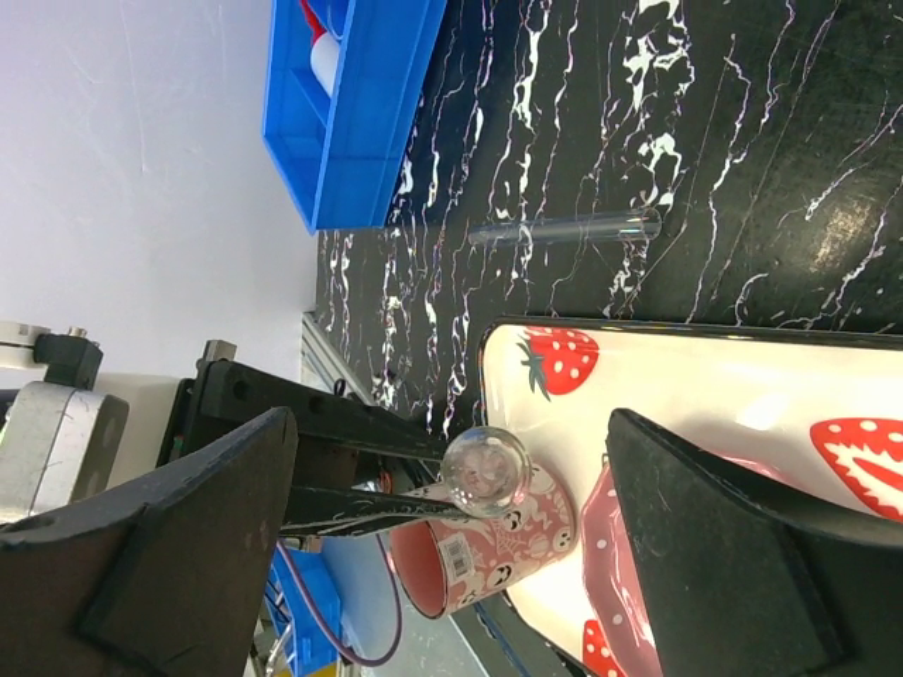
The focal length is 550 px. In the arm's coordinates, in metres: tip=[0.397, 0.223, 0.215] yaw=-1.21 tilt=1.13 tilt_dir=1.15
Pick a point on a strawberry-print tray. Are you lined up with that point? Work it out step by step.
Strawberry-print tray: at (804, 405)
Spot straight below the gripper: (797, 343)
Error right in the picture ~ 0.001 m
Error up in the picture ~ -0.032 m
Picture right, in the arm's axes = (cos(yaw), sin(yaw)) = (cos(-1.21), sin(-1.21)) = (0.353, -0.936)
Picture up, in the arm's axes = (-sin(yaw), cos(yaw)) = (0.936, 0.353)
Move = error right * picture right + error up * picture up = 0.001 * (0.353, -0.936) + (-0.032) * (0.936, 0.353) = (-0.030, -0.012) m
Target = tip + move = (0.397, 0.223) + (-0.030, -0.012) = (0.367, 0.211) m
Distance to move = sqrt((-0.030)**2 + (-0.012)**2) = 0.032 m
Lined up (within 0.02 m)? 0.032 >= 0.02, so no
